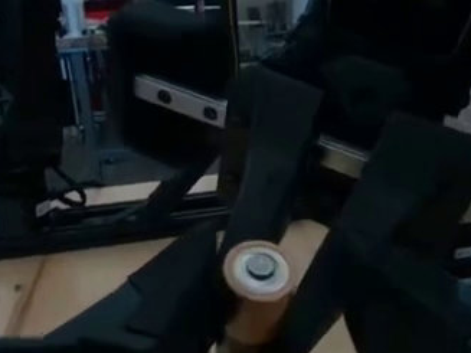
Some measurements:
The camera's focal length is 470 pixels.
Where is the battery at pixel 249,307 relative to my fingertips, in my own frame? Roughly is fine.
left: 1 centimeter, down: 0 centimeters, back: 2 centimeters
